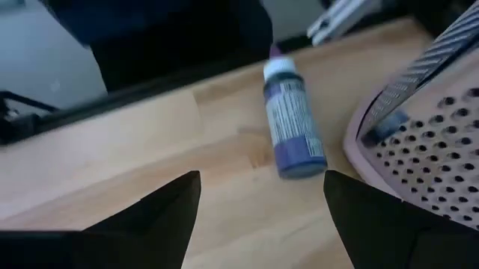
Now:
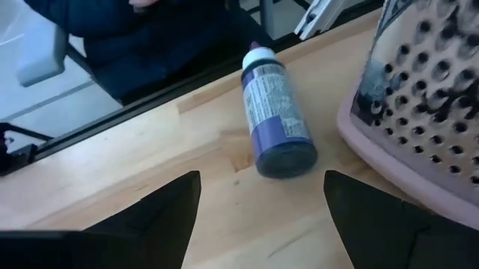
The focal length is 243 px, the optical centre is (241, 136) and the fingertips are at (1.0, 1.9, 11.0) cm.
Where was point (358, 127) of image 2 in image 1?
[362, 152]
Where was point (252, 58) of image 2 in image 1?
[276, 68]
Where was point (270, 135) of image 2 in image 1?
[296, 152]
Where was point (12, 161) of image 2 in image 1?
[14, 129]
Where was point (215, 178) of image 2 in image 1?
[233, 173]
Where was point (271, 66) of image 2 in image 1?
[296, 82]
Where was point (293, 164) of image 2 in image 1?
[308, 172]
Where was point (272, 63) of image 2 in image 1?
[296, 79]
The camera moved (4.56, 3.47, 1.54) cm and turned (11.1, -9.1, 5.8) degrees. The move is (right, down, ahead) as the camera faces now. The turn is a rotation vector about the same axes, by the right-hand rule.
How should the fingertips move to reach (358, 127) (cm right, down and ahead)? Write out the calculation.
Match in image 1: (362, 152)
Lens distortion: small
Without the rotation = (362, 152) rotated by (-11.1, 9.1, -5.8) degrees = (423, 188)
Disparity in x = 423 − 358 = 65 px
Pixels from centre = 423 − 241 = 182 px
Depth = (focal length × move right − pixels from centre × move ahead) ÷ disparity = (243 × 4.56 − 182 × 1.54) ÷ 65 = (1108.08 − 280.28) ÷ 65 = 827.8 ÷ 65 = 12.7 cm
Right of the camera = (x − centre x) × depth ÷ focal length = (358 − 241) × 12.7 ÷ 243 = 6.1 cm
Down from the camera = (y − centre y) × depth ÷ focal length = (127 − 136) × 12.7 ÷ 243 = -0.5 cm
Offset = (right, down, depth) − fingertips = (6.1, -0.5, 12.7) − (1.0, 1.9, 11.0) = (5.1, -2.4, 1.7) cm
Between the fingers? no
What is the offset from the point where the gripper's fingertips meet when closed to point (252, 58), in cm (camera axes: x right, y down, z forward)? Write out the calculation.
Match in image 1: (276, 68)
Lens distortion: small
Without the rotation = (276, 68) rotated by (-11.1, 9.1, -5.8) degrees = (310, 110)
Disparity in x = 310 − 252 = 58 px
Pixels from centre = 310 − 241 = 69 px
Depth = (focal length × move right − pixels from centre × move ahead) ÷ disparity = (243 × 4.56 − 69 × 1.54) ÷ 58 = (1108.08 − 106.26) ÷ 58 = 1001.82 ÷ 58 = 17.3 cm
Right of the camera = (x − centre x) × depth ÷ focal length = (252 − 241) × 17.3 ÷ 243 = 0.8 cm
Down from the camera = (y − centre y) × depth ÷ focal length = (58 − 136) × 17.3 ÷ 243 = -5.6 cm
Offset = (right, down, depth) − fingertips = (0.8, -5.6, 17.3) − (1.0, 1.9, 11.0) = (-0.2, -7.5, 6.3) cm
Between the fingers? no
